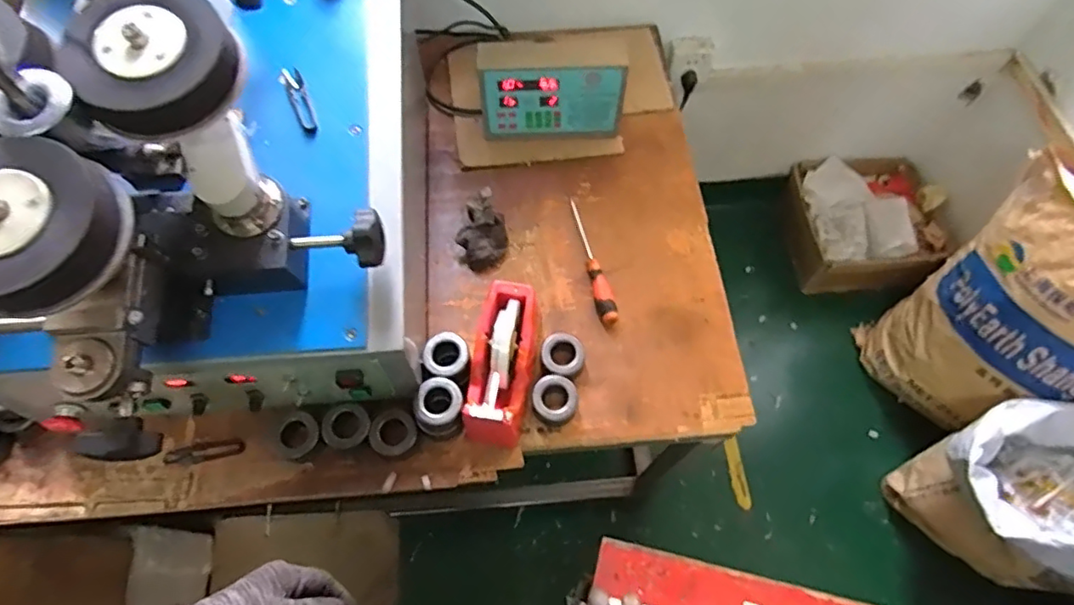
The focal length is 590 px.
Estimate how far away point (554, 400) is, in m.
0.785
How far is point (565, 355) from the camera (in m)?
0.812
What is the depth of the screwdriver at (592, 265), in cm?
90.4
